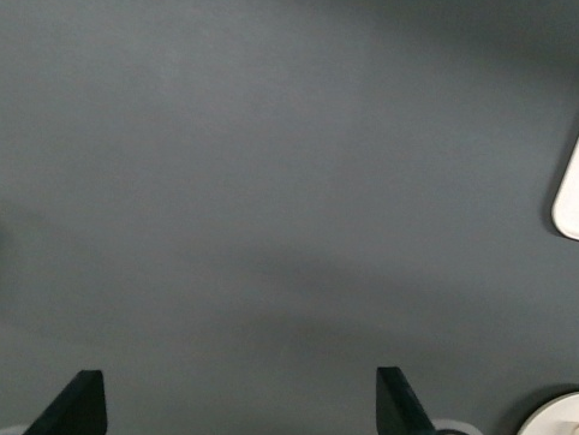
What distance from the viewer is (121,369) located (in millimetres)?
586

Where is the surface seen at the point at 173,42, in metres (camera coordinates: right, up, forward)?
(-0.130, 0.196, 0.518)

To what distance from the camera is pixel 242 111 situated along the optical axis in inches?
21.11

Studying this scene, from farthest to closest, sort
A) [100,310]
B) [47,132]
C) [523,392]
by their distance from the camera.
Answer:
[523,392] > [100,310] > [47,132]

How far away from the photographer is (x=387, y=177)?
559mm

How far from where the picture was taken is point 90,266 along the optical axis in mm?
560

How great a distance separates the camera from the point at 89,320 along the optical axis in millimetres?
572

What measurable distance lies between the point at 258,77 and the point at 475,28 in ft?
0.822

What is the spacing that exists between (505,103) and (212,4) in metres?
0.354

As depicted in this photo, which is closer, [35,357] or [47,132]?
[47,132]

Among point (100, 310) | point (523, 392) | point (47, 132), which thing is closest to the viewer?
point (47, 132)

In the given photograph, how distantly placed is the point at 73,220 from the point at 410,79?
42.9cm

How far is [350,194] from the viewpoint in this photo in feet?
1.838

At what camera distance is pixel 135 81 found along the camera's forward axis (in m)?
0.524

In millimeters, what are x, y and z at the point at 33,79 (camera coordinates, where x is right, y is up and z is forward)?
(-292, 157, 517)

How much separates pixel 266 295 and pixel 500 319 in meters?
0.301

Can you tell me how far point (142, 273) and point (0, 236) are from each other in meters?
0.176

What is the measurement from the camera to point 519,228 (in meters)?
0.580

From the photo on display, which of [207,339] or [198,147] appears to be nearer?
[198,147]

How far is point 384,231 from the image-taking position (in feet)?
1.874

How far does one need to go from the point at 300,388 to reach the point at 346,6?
46.7cm

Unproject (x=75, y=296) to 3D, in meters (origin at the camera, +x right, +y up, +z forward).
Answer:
(-0.267, -0.098, 0.565)
